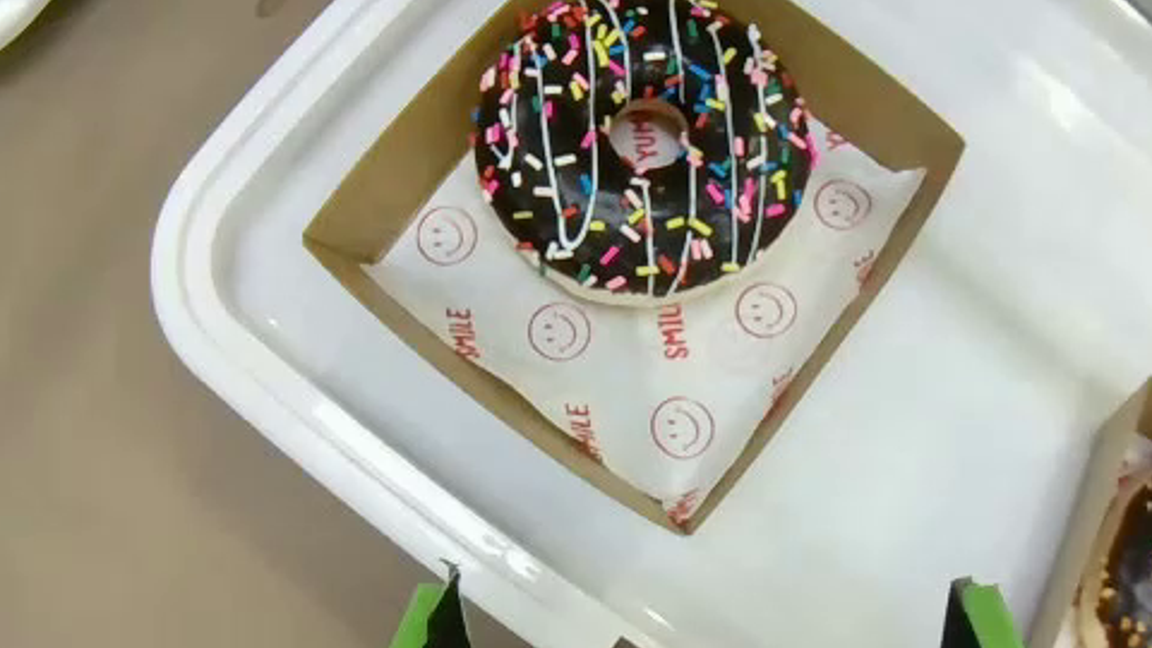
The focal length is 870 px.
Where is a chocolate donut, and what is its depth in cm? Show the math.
Pixel: (620, 234)
Edge pixels: (490, 202), (790, 79)
Size in the image = √((790 − 490)² + (202 − 79)²) = 324 px
Physical size ≈ 8.8 cm
Depth = focal length × physical size ÷ size in the image = 870 × 8.8 ÷ 324 = 23.6 cm
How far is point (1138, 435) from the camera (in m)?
0.256
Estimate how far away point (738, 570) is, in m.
0.244
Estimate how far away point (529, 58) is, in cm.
22.0
